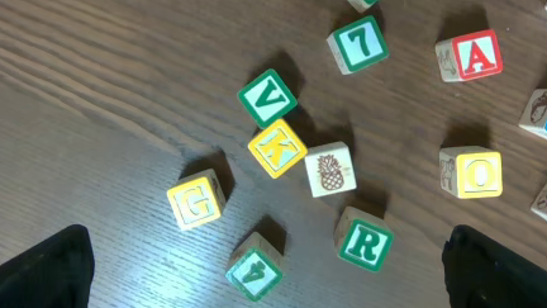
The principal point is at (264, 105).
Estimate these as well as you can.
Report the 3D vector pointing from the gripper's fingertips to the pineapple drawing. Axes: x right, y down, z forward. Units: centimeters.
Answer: 4.5, 1.3, 18.0
